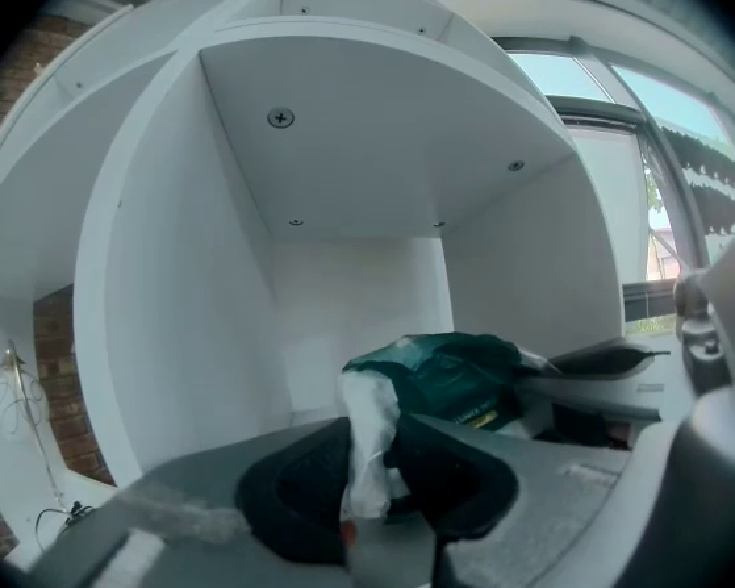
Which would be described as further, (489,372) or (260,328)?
(260,328)

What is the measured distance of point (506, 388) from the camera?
110mm

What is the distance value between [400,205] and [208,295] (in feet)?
0.636

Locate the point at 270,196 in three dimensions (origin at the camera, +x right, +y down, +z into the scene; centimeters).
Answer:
(-8.6, -8.8, 16.0)

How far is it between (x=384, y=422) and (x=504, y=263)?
0.684 feet

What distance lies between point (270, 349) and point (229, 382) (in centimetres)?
10.4

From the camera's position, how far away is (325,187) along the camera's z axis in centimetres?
16.3

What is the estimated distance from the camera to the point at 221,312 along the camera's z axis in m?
0.087

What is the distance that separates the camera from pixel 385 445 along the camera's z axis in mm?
84

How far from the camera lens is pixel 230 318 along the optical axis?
0.098 meters

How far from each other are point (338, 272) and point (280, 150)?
21.7 cm

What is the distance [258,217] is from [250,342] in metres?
0.119

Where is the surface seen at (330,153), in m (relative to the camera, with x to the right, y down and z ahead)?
(-0.025, -0.100, 0.125)

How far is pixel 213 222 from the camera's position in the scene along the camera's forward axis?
0.083 metres

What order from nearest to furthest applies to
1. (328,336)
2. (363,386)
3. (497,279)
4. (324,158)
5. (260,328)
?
(363,386) → (324,158) → (260,328) → (497,279) → (328,336)

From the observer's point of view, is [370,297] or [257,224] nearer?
[257,224]

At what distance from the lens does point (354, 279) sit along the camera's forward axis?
0.326m

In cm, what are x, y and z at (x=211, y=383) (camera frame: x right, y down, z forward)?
(-6.6, 3.6, 6.6)

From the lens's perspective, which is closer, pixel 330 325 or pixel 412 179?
pixel 412 179

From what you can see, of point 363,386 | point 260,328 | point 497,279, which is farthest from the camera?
point 497,279

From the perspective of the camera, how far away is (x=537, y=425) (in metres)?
0.097

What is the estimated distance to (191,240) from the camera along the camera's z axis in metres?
0.063

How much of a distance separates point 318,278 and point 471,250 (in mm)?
227
